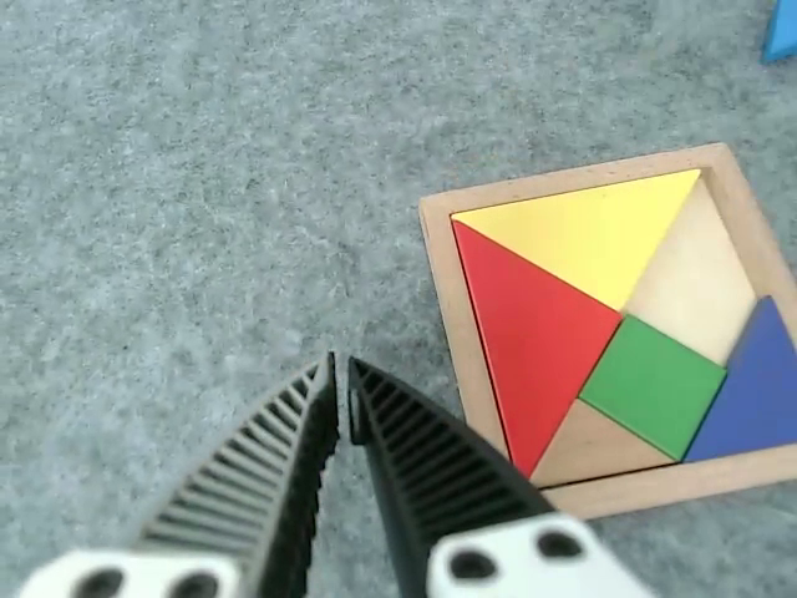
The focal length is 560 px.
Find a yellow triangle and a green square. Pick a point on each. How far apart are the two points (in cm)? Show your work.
Yellow triangle: at (585, 243), depth ≈ 19.3 cm
Green square: at (651, 384), depth ≈ 17.8 cm
Offset in the image plane ≈ 4.8 cm
Depth offset = 19.3 − 17.8 = 1.5 cm
Distance = √(offset in the image plane² + depth offset²) = √(4.8² + 1.5²) = 5.0 cm
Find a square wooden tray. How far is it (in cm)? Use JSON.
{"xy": [561, 188], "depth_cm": 19.7}
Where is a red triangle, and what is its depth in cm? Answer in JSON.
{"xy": [536, 330], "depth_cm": 18.3}
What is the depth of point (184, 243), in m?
0.20
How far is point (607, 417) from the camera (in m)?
0.17
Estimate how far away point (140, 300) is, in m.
0.19
